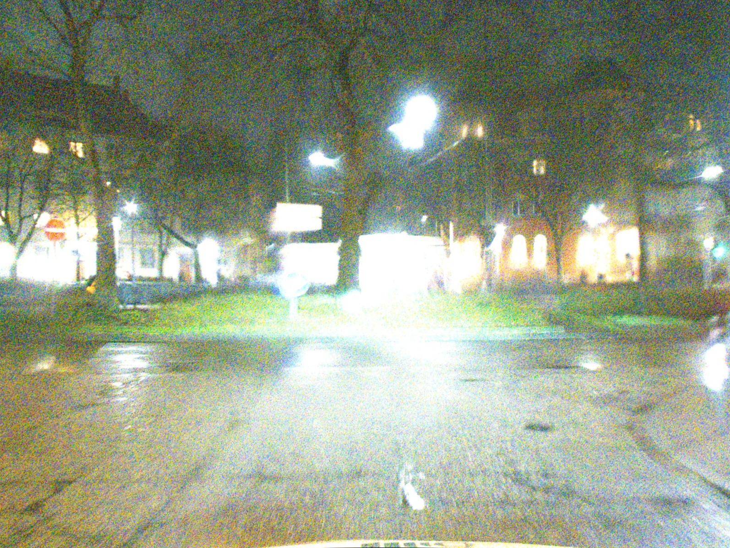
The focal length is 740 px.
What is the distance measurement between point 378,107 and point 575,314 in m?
8.50

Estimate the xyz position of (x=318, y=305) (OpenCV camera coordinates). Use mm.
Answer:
(-1123, 713, 17724)

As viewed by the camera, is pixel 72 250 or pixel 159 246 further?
pixel 159 246

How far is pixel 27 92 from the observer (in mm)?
19750

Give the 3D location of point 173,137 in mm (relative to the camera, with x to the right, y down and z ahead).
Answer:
(-5627, -3826, 21730)

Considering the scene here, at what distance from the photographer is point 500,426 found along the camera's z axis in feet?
24.0

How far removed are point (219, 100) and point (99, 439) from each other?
1402 centimetres

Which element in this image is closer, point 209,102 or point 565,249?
point 209,102

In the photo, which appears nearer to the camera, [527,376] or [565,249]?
[527,376]

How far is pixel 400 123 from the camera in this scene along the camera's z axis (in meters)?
20.8

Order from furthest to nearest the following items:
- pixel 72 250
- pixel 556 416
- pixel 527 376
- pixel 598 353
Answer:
pixel 72 250, pixel 598 353, pixel 527 376, pixel 556 416

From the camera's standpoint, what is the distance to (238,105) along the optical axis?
71.2 feet

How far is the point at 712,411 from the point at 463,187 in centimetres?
1457

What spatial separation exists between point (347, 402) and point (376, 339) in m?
8.37

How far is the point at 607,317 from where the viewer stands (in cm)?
2004

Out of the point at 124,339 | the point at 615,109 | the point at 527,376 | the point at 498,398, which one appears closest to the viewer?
the point at 498,398

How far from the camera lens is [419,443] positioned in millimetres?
6831

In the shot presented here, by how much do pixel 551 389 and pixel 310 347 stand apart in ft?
22.8

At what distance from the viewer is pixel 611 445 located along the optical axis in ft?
21.5

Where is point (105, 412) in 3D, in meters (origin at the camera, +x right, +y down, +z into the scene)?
(-2.88, 1.46, 8.26)

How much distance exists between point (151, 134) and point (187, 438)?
15.5 meters

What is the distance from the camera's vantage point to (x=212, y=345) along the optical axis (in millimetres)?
17352

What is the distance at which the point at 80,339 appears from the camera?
60.2 ft
